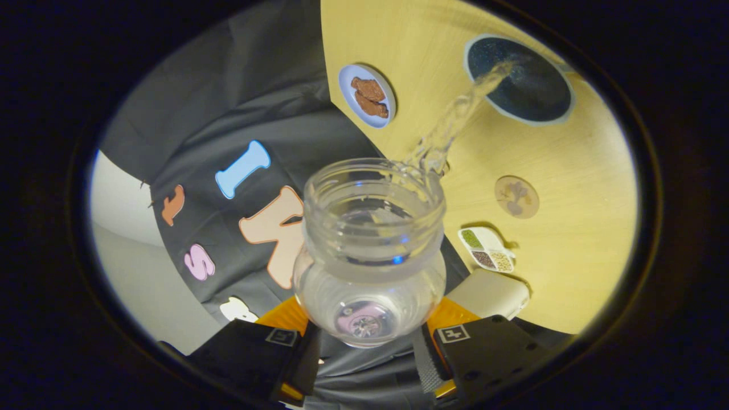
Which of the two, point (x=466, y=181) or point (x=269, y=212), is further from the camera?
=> Point (x=269, y=212).
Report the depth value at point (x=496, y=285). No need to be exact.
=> 13 in.
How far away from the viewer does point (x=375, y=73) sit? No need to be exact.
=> 10 in.
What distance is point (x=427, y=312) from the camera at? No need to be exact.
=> 3 in.
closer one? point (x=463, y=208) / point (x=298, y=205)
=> Point (x=463, y=208).
